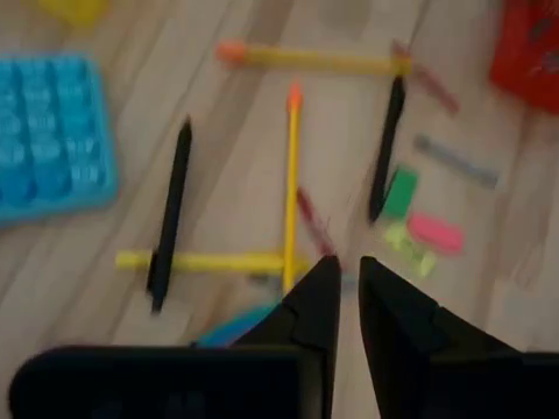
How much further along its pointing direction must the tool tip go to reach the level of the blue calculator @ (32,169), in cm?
approx. 13.6 cm
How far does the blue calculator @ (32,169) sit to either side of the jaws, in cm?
left: 19.4 cm
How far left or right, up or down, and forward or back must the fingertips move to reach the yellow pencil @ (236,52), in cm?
left: 7.9 cm; up: 7.4 cm; forward: 23.6 cm
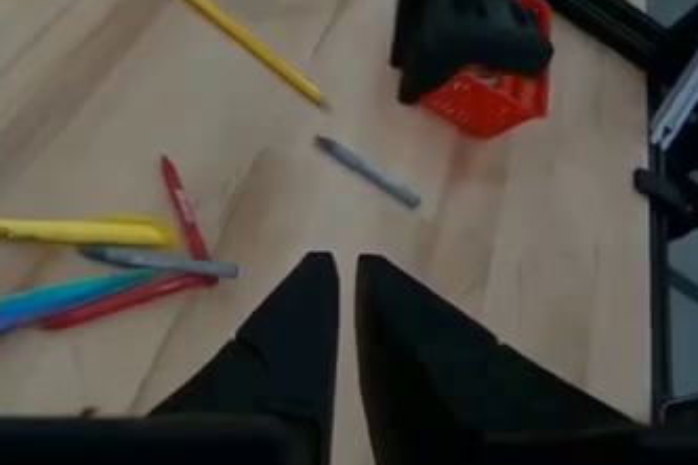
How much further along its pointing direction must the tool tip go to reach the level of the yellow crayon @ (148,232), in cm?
approx. 25.4 cm
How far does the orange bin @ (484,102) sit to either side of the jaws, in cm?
right: 13.9 cm
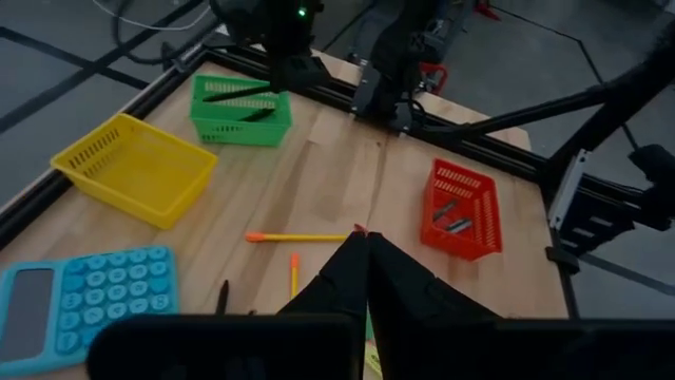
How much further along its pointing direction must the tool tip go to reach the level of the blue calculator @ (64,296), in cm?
approx. 18.5 cm
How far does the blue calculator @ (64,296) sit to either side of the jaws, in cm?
left: 28.6 cm
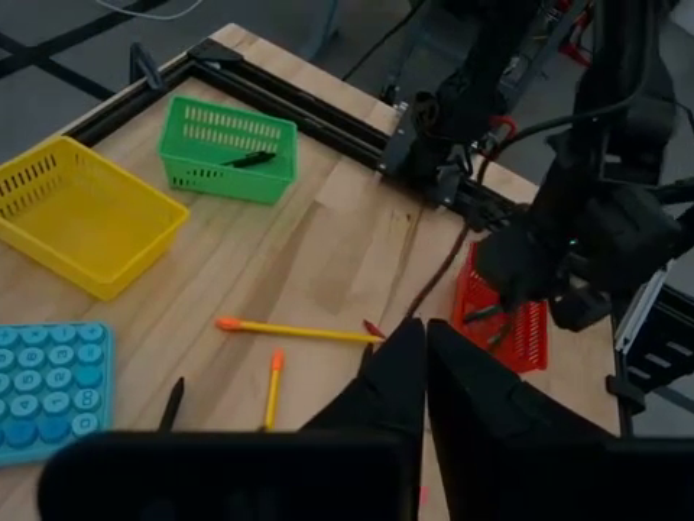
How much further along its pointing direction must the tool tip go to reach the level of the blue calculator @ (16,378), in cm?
approx. 20.1 cm
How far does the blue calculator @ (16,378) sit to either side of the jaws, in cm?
left: 29.0 cm
